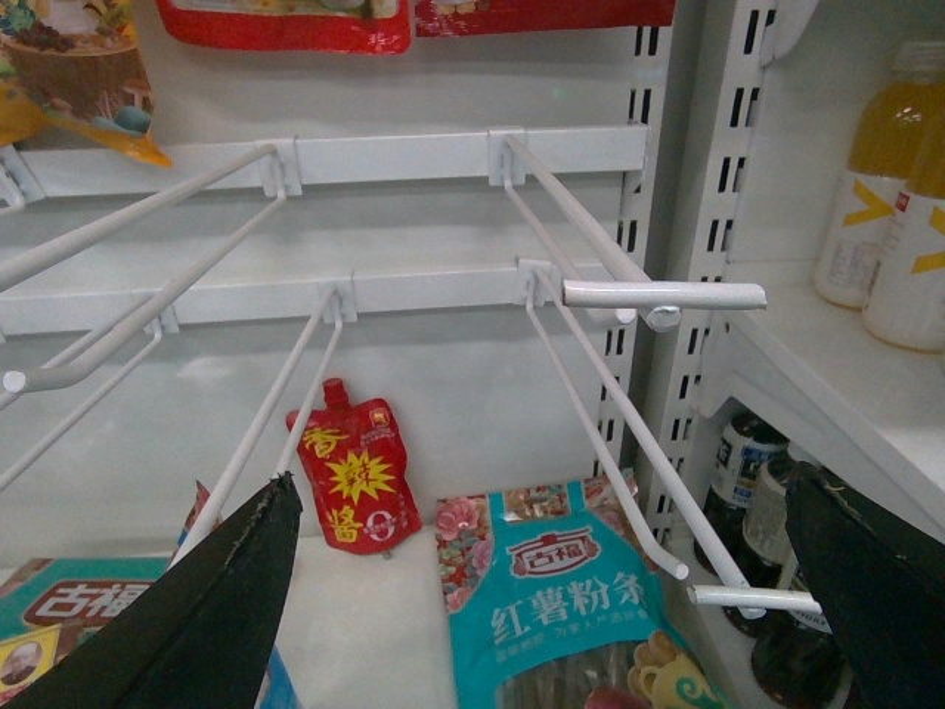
Prompt: Find the offset of the teal noodle packet at 552,598 from the fingertip point, expressed in the gripper frame. Use centimeters.
Response: 4.5 cm to the right, 32.1 cm down, 23.4 cm forward

Prompt: Approach-axis distance from fingertips to the red pouch at 352,451, please. Use centimeters.
Response: approx. 34.3 cm

Prompt: How far does the red pouch at 352,451 sit to either side of the jaws, in centimeters?
Response: 12.6 cm to the left

